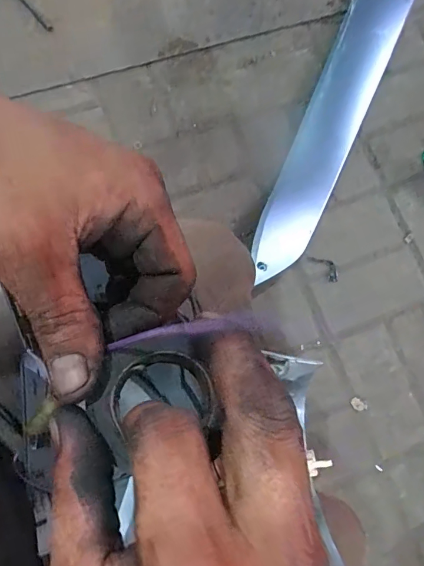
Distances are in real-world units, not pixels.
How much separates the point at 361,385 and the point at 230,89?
1.922 ft

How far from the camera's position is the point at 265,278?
2.361ft

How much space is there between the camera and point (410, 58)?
0.855m

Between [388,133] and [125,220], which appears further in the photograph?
[388,133]

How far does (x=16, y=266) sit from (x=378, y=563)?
0.711m

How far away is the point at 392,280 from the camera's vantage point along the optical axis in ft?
2.470

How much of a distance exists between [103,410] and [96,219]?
0.065 m

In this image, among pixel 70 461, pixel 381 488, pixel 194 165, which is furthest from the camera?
pixel 194 165

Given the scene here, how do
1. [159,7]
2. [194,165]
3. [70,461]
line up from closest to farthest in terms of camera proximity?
[70,461] < [194,165] < [159,7]

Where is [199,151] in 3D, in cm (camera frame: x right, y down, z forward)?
(-2.2, -24.1, 80.1)

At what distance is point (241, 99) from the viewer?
2.719 ft

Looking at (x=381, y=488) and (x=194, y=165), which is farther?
(x=194, y=165)

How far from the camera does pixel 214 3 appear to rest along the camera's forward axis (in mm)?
885

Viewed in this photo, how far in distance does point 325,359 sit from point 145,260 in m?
0.612

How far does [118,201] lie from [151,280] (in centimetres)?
3.1

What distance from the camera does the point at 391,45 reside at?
34.78 inches

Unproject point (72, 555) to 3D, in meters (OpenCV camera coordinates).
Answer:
(-0.039, 0.076, 0.118)

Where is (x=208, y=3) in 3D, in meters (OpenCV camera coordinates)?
(-0.007, -0.557, 0.883)

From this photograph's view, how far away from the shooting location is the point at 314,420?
2.250ft

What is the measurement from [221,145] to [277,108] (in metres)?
0.134

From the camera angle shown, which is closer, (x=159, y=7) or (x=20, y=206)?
(x=20, y=206)

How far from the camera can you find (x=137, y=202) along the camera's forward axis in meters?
0.151

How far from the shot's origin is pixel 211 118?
81.7 cm
